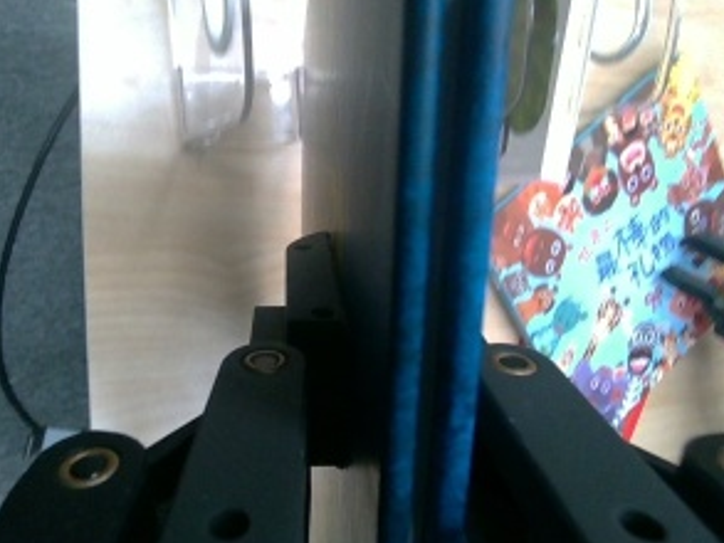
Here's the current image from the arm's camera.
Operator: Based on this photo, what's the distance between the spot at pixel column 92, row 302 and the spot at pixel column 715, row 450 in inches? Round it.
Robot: around 13 inches
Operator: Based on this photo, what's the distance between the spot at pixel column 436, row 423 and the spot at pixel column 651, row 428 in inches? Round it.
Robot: around 24 inches
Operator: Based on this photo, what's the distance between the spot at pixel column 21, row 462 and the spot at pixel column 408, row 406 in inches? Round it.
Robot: around 42 inches
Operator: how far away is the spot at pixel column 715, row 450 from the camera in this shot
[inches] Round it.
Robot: around 3 inches
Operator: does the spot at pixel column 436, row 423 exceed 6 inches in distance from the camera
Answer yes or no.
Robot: no
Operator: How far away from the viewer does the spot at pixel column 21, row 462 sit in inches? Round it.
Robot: around 35 inches
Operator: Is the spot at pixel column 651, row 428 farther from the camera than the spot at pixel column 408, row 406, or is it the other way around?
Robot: the spot at pixel column 651, row 428
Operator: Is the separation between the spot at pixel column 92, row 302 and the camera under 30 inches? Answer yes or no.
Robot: yes
